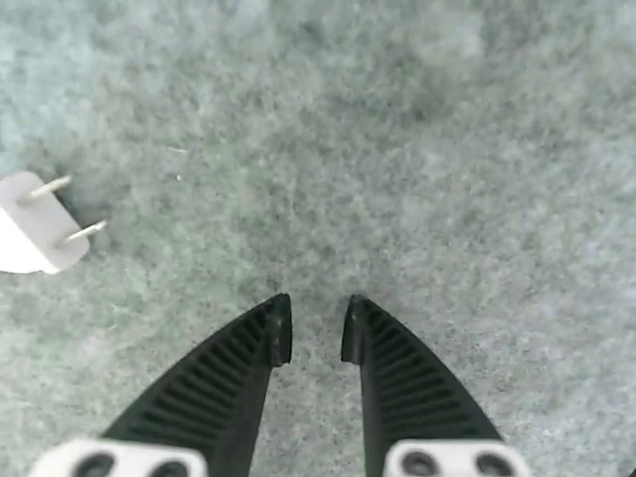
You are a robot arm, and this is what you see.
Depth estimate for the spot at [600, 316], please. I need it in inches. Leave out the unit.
5.0
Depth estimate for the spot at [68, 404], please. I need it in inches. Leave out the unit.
5.4
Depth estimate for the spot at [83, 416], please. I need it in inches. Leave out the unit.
5.4
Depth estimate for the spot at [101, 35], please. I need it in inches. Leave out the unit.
4.0
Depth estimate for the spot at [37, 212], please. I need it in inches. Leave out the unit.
4.3
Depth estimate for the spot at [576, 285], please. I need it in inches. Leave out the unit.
4.8
